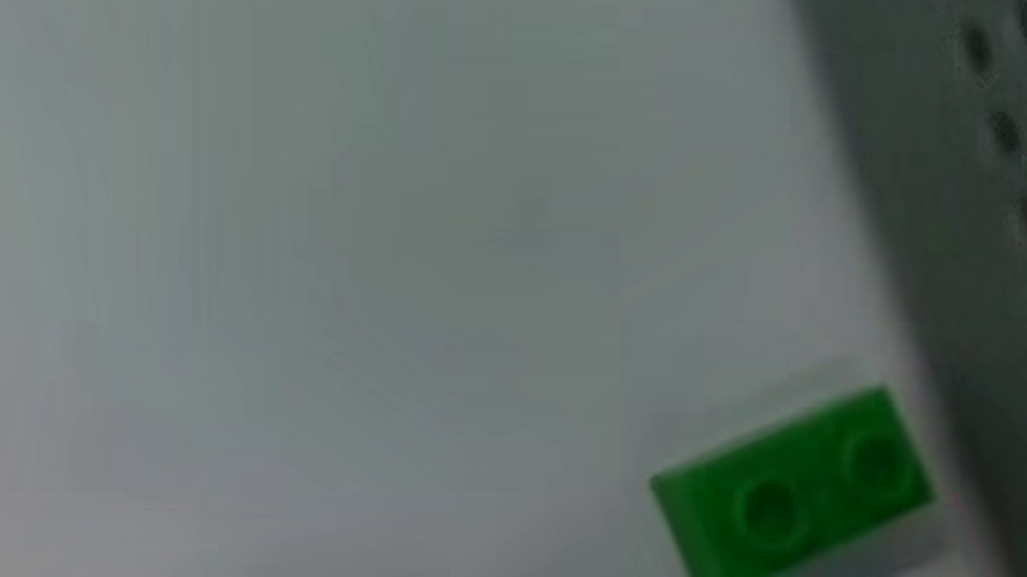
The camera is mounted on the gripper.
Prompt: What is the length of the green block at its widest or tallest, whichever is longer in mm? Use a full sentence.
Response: Measured along its longest side, the green block is about 33 mm.

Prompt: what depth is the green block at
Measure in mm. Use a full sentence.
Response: In camera coordinates, the green block has a depth of 206 mm.

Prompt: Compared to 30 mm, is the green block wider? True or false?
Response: false

